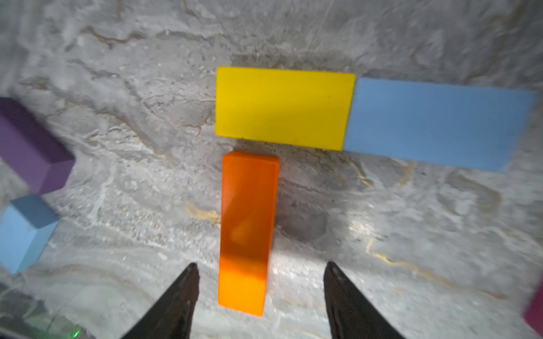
From the hand's current position, the long light blue block at pixel (438, 123) is to the right.
The camera sees the yellow block at pixel (284, 107) at a depth of 3.4 inches.
Relative to where the jaws point in the wrist view, the long light blue block at pixel (438, 123) is 2.7 inches up.
The remaining forward travel before the fingers are even with the long light blue block at pixel (438, 123) is 0.5 inches.
